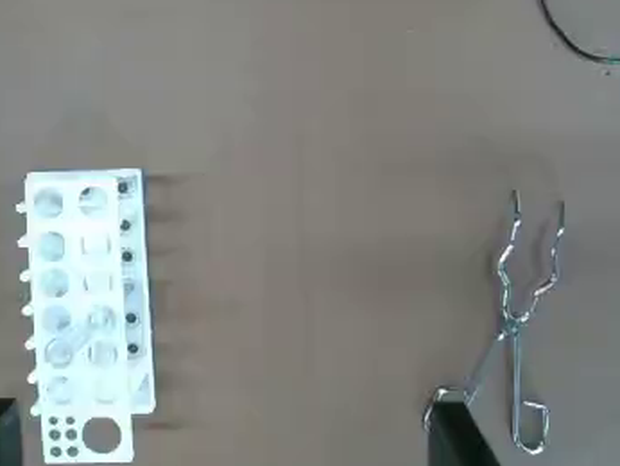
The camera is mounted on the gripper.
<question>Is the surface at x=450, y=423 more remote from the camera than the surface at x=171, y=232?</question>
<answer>nope</answer>
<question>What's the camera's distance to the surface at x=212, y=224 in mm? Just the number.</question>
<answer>608</answer>
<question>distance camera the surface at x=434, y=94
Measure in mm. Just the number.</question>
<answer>597</answer>
